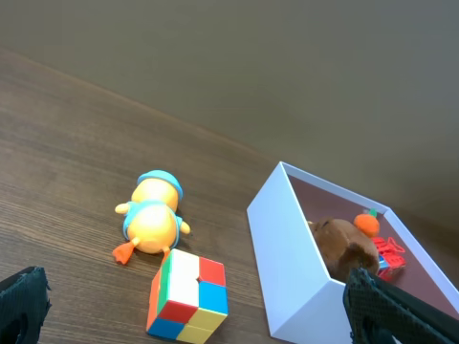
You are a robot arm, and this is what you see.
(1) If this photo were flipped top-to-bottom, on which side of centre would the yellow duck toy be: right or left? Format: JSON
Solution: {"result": "left"}
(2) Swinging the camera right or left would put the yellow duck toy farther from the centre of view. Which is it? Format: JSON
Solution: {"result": "right"}
